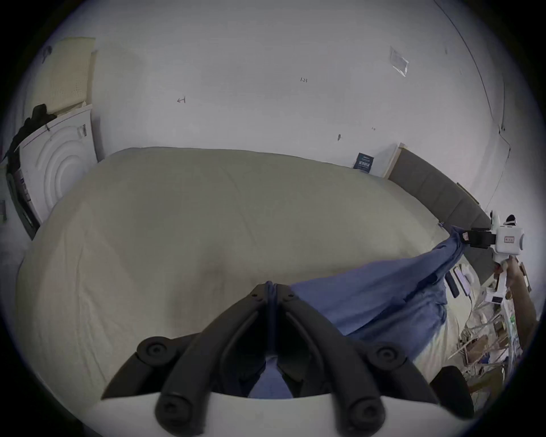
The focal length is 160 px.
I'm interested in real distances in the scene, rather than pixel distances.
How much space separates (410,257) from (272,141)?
0.894 metres

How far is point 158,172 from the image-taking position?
0.498m

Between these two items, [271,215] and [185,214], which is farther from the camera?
[271,215]

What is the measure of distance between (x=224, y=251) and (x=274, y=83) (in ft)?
2.846

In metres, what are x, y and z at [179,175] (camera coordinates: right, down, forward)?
(-0.338, -0.158, 0.502)

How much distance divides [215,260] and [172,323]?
0.141m

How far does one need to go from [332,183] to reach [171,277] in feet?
2.312

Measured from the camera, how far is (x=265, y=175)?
0.619 meters

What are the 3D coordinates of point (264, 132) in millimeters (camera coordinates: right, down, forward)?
(-53, -499, 839)

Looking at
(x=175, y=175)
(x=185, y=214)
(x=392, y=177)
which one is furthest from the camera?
(x=392, y=177)

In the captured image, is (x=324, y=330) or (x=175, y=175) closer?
(x=324, y=330)

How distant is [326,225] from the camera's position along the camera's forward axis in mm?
444

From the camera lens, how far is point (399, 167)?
3.240 feet

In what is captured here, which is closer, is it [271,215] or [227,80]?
[271,215]

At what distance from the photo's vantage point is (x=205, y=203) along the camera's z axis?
0.409 meters

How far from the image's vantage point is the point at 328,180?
0.722 m

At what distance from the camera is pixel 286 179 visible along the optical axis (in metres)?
0.623

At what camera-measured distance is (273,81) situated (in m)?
0.649

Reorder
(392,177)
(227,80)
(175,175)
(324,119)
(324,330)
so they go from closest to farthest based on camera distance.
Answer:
(324,330) → (175,175) → (227,80) → (324,119) → (392,177)

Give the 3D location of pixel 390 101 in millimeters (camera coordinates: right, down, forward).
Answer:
(854, -856, 756)

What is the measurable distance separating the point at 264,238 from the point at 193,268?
6.47 inches

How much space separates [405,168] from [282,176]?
3.440ft

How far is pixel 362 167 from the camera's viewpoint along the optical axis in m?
1.114
